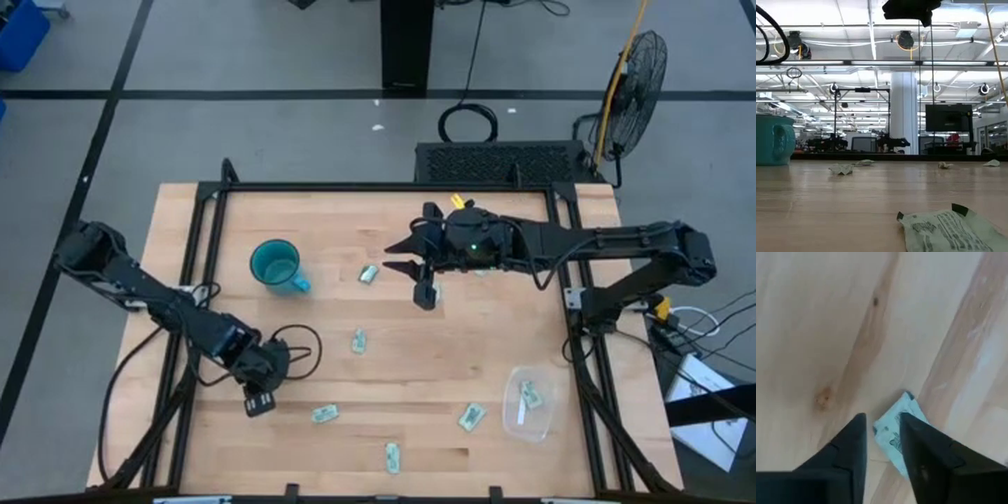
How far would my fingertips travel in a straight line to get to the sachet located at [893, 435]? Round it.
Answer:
around 0.02 metres
